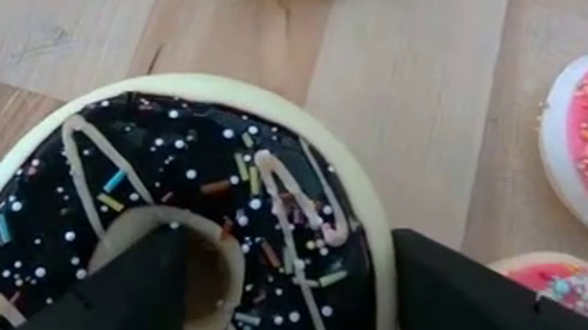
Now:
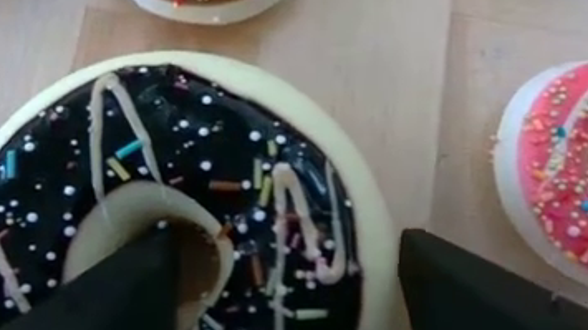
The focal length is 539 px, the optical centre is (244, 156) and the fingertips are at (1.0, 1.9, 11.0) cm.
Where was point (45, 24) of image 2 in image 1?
out of view
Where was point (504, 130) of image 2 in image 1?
[553, 98]
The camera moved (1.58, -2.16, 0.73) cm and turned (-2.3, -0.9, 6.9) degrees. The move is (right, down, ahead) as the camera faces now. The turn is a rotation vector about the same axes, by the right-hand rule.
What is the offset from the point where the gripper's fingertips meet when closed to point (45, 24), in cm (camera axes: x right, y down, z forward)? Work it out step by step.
Match in image 1: out of view, so can't triangulate
Estimated depth: about 12.8 cm
Right of the camera = (x - centre x) * depth / focal length = (45 - 244) * 12.8 / 539 = -4.7 cm
Down from the camera = (y - centre y) * depth / focal length = (24 - 156) * 12.8 / 539 = -3.1 cm
Offset = (right, down, depth) - fingertips = (-4.7, -3.1, 12.8) - (1.0, 1.9, 11.0) = (-5.7, -5.0, 1.8) cm
Between the fingers? no
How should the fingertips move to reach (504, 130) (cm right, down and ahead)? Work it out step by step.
Match in image 1: (553, 98)
Lens distortion: small
Corrected for the turn = (553, 98) rotated by (2.3, 0.9, -6.9) degrees = (556, 38)
Disparity in y = 38 - 130 = -92 px
Pixels from centre = 38 - 156 = -118 px
Depth = (focal length * move down - pixels from centre * move ahead) / disparity = (539 * (-2.16) - (-118) * 0.73) / (-92) = (-1164.24 - (-86.14)) / (-92) = -1078.1 / (-92) = 11.7 cm
Right of the camera = (x - centre x) * depth / focal length = (504 - 244) * 11.7 / 539 = 5.6 cm
Down from the camera = (y - centre y) * depth / focal length = (130 - 156) * 11.7 / 539 = -0.6 cm
Offset = (right, down, depth) - fingertips = (5.6, -0.6, 11.7) - (1.0, 1.9, 11.0) = (4.6, -2.5, 0.7) cm
Between the fingers? no
